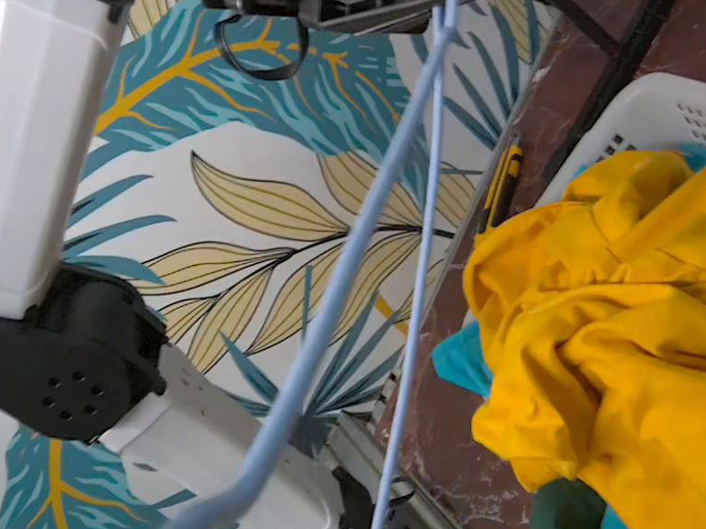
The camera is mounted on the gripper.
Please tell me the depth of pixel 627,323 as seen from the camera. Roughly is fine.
I'd say 28 cm.

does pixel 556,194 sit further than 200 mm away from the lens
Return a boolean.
True

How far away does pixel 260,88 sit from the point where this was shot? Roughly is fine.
The depth is 77 cm.

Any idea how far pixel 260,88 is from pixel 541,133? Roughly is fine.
I'd say 35 cm.

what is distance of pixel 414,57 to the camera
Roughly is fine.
It's roughly 84 cm from the lens.

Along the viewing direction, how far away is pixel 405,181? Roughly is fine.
Estimated at 86 cm.

